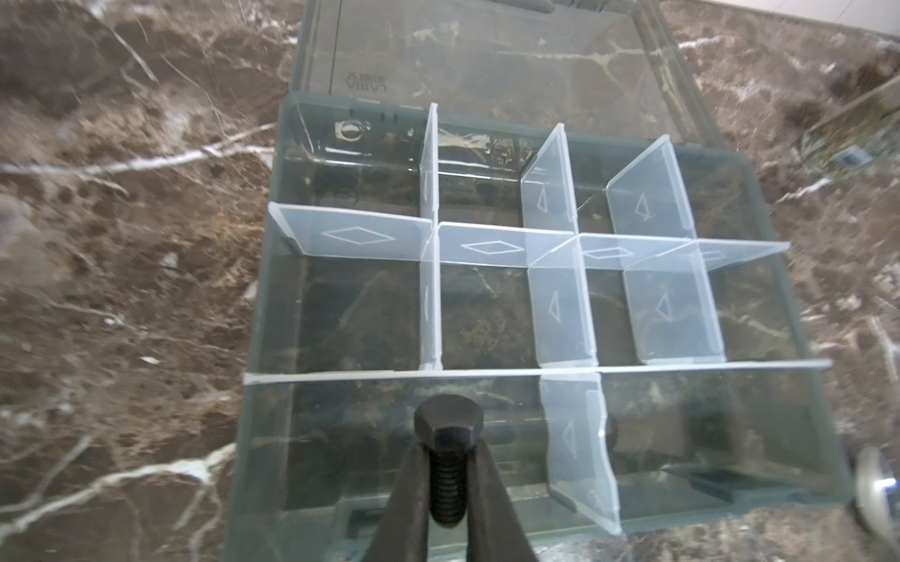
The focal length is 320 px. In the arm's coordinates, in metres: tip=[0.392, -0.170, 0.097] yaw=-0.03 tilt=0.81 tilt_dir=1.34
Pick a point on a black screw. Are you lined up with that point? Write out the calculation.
Black screw: at (448, 414)
Going straight down, the gripper lands at: (444, 462)
Error right in the picture ≈ 0.000 m
Error up in the picture ≈ 0.013 m
Picture right, in the arm's axes = (cos(yaw), sin(yaw)) = (cos(-0.03), sin(-0.03)) = (1.000, -0.030)
Picture up, in the arm's axes = (-sin(yaw), cos(yaw)) = (0.030, 1.000)
Move = error right × picture right + error up × picture up = 0.000 × (1.000, -0.030) + 0.013 × (0.030, 1.000) = (0.000, 0.013) m
New position = tip + move = (0.392, -0.170) + (0.000, 0.013) = (0.392, -0.157) m
Distance to move = √(0.000² + 0.013²) = 0.013 m
Lined up (within 0.02 m)? 0.013 < 0.02, so yes
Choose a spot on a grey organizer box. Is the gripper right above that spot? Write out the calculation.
Grey organizer box: at (654, 248)
Going straight down, the gripper lands at: (444, 462)
Error right in the picture ≈ 0.132 m
Error up in the picture ≈ 0.091 m
Picture right, in the arm's axes = (cos(yaw), sin(yaw)) = (cos(-0.03), sin(-0.03)) = (1.000, -0.030)
Picture up, in the arm's axes = (-sin(yaw), cos(yaw)) = (0.030, 1.000)
Move = error right × picture right + error up × picture up = 0.132 × (1.000, -0.030) + 0.091 × (0.030, 1.000) = (0.135, 0.087) m
New position = tip + move = (0.392, -0.170) + (0.135, 0.087) = (0.527, -0.083) m
Distance to move = √(0.135² + 0.087²) = 0.161 m
Lined up (within 0.02 m)? 0.161 ≥ 0.02, so no
